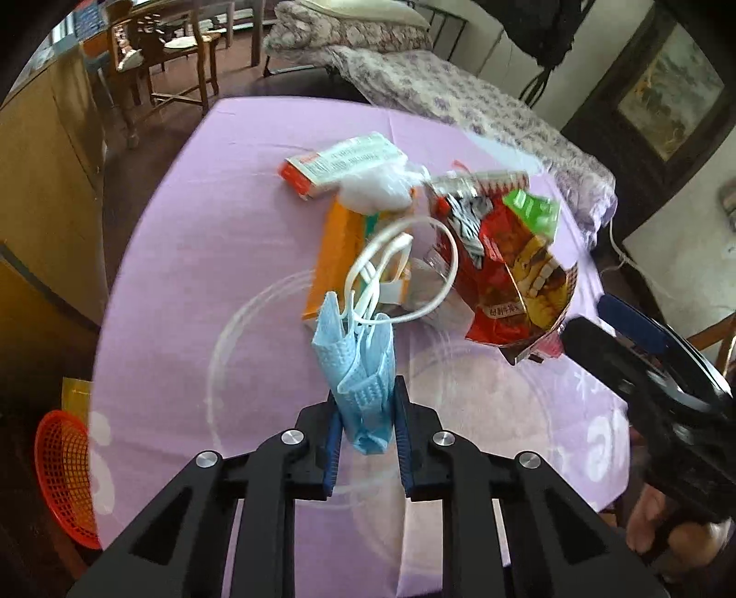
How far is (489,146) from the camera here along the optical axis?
1.046 feet

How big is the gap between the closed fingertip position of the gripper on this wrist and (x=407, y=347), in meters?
0.05

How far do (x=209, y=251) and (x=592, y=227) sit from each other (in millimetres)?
826

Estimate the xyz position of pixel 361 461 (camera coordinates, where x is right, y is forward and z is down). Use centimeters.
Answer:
(-0.4, 14.4, 8.4)

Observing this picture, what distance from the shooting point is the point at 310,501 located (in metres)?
0.13

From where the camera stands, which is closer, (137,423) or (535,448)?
(137,423)

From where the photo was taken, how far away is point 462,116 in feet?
2.15

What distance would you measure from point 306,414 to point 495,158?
1.222 ft

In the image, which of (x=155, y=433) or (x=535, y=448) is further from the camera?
(x=535, y=448)

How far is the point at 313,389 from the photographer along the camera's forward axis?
15.5 centimetres

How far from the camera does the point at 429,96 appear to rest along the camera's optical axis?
672mm

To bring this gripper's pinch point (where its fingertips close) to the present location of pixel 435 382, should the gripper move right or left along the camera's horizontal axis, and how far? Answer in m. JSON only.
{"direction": "right", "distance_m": 0.042}

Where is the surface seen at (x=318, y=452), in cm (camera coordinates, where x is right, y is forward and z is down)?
(-1.5, 7.6, 4.2)

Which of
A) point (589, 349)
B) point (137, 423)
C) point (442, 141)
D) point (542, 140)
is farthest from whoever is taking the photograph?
point (542, 140)

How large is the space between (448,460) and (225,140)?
1.024ft

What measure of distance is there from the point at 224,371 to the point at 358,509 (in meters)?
0.11

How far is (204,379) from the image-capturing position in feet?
0.46

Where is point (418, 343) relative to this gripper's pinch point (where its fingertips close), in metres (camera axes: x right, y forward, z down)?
(0.032, 0.049, -0.015)

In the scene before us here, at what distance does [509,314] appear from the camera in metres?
0.13

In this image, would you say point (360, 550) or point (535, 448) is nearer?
point (360, 550)

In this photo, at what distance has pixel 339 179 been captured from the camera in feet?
0.66

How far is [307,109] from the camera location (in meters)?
0.27

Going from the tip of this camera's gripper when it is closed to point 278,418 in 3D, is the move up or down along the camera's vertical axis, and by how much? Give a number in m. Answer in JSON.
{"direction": "down", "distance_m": 0.024}

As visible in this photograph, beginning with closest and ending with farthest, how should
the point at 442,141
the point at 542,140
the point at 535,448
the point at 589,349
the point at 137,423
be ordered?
the point at 589,349
the point at 137,423
the point at 535,448
the point at 442,141
the point at 542,140

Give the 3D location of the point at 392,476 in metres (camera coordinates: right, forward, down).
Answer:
(0.013, 0.144, 0.095)

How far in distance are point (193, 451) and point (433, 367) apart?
0.16 metres

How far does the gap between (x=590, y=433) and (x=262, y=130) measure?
0.44 meters
